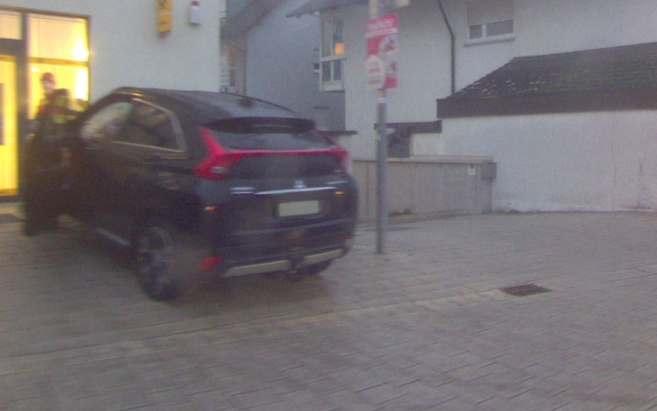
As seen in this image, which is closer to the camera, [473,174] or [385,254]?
[385,254]

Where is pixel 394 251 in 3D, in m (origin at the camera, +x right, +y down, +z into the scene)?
(0.81, 0.53, 7.98)

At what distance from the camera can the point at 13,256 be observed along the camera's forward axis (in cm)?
657

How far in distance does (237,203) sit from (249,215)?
0.13m

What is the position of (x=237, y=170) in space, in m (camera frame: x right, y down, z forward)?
(-0.71, -0.27, 5.27)

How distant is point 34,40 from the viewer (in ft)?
34.0

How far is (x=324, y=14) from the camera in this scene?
85.1 feet

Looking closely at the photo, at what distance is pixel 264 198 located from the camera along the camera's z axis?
5.34 metres

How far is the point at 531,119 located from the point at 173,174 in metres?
11.5

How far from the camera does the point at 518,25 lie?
61.6ft

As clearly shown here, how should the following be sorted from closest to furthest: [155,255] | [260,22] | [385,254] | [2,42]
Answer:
1. [155,255]
2. [385,254]
3. [2,42]
4. [260,22]

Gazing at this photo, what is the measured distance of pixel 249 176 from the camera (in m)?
5.28

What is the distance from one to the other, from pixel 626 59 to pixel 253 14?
59.0ft

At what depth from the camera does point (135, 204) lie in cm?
577

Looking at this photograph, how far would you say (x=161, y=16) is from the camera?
1094 centimetres

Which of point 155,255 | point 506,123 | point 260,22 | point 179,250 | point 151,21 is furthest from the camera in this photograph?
point 260,22

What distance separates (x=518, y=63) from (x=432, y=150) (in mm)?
3636

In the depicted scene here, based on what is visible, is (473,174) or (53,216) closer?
(53,216)

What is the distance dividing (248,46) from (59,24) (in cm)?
1922

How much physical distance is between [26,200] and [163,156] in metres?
1.52

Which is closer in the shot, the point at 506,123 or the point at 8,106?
the point at 8,106

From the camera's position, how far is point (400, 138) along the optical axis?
1828 centimetres

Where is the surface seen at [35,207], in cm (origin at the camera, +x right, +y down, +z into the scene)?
(-266, 1, 635)
